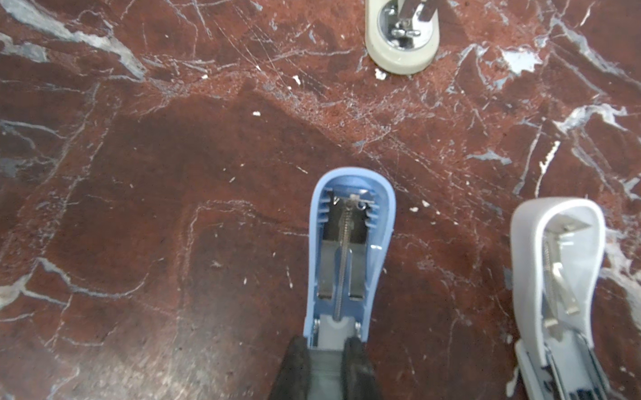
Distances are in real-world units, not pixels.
Q: distance between the spot at pixel <558, 254> and the spot at pixel <353, 41>? Roughly is fine. Answer: 13 cm.
Let me know the depth of the spot at pixel <353, 41>. Roughly is fine. Answer: 15 cm.
How far away from the viewer does the spot at pixel <170, 134> sit? Roughly is fine. Answer: 14 cm.
Report the point-to-point distance between the spot at pixel <94, 206> and the spot at pixel <301, 225>. Roughly is fine. Answer: 9 cm.
Tell me the distance from the viewpoint to the spot at pixel <533, 182>. Roughly is fine. Answer: 15 cm.
What is the depth value of the spot at pixel <558, 254>? Roughly is fine. Answer: 11 cm.
What's the depth to the spot at pixel <94, 206>? Roughly is fine. Answer: 13 cm.
